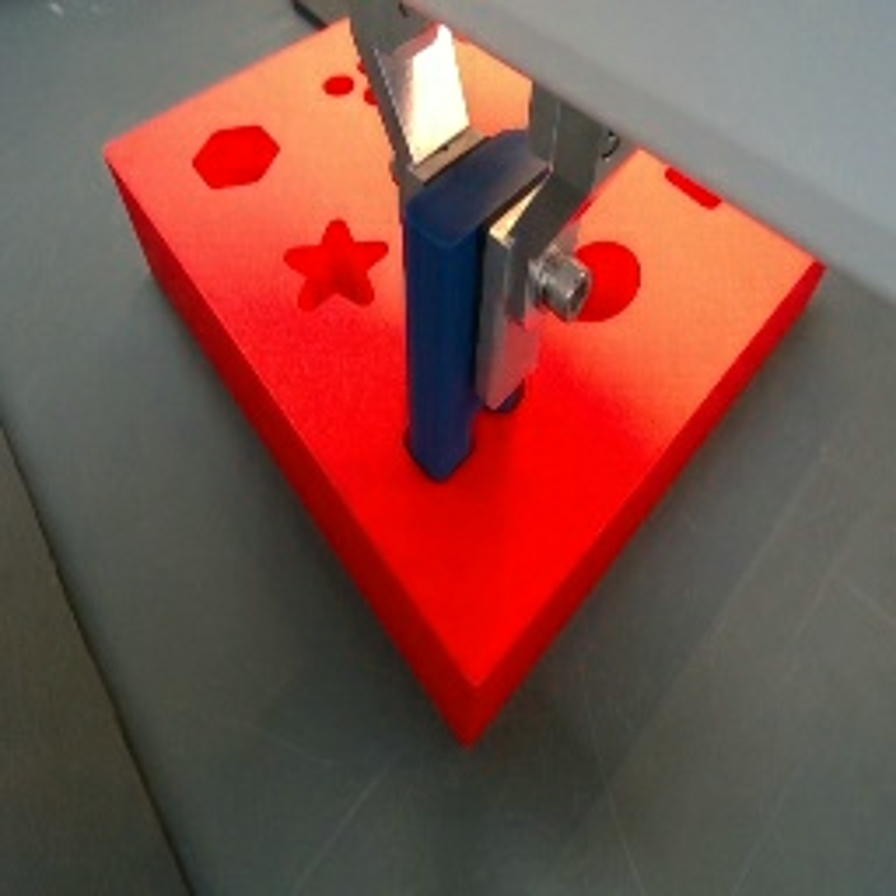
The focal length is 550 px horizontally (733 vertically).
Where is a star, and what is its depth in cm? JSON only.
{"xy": [341, 264], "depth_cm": 20.7}
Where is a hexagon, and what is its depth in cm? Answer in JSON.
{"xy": [232, 155], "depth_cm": 24.2}
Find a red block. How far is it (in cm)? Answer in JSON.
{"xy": [232, 190], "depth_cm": 21.8}
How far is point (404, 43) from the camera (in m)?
0.117
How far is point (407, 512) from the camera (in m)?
0.155
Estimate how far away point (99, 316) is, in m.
0.256
